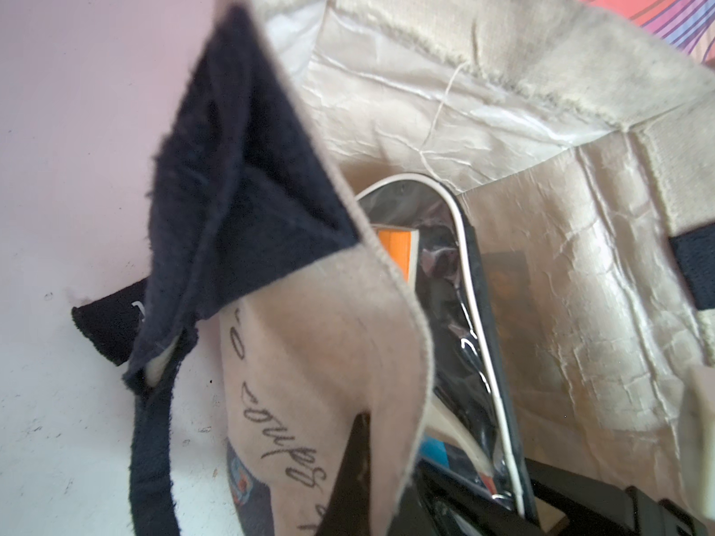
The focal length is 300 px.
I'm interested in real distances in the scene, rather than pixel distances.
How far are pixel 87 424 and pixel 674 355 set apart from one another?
0.31 metres

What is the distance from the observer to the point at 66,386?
163 millimetres

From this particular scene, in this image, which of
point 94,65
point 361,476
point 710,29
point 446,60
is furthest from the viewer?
point 710,29

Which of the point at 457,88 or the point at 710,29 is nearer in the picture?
the point at 457,88

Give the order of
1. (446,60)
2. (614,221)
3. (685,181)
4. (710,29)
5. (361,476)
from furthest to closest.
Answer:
(710,29) > (614,221) > (685,181) > (446,60) > (361,476)

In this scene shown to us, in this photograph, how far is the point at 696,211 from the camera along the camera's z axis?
12.0 centimetres

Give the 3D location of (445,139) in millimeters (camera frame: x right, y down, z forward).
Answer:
(42, -57, 140)

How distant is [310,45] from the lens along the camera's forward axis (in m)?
0.09

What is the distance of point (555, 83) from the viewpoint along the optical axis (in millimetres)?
104

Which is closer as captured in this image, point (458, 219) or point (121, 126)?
point (458, 219)

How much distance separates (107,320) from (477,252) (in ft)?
0.67

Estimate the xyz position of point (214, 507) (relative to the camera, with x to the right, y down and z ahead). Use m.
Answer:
(-0.090, 0.142, 0.194)

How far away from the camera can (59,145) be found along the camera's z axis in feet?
0.60

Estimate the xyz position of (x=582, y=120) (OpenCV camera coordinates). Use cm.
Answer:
(9.4, -5.8, 12.1)

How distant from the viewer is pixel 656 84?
0.338ft

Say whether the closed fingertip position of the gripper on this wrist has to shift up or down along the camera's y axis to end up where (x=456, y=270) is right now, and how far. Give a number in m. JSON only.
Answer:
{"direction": "up", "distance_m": 0.048}

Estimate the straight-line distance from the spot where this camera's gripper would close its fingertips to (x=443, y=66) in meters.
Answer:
0.12

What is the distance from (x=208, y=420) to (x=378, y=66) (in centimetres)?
21.6

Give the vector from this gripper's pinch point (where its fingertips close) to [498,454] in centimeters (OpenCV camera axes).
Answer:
(5.2, 1.8, 2.0)

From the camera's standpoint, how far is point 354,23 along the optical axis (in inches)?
3.50

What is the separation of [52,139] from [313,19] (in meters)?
0.20

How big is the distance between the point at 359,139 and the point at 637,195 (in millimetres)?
130

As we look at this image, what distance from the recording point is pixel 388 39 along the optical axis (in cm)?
9.3

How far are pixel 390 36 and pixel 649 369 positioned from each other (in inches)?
8.25

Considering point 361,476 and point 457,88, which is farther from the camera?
point 457,88

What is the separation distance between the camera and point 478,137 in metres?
0.14

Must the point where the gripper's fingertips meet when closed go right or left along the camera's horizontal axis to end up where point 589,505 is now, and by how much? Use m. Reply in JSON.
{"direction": "right", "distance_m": 0.095}
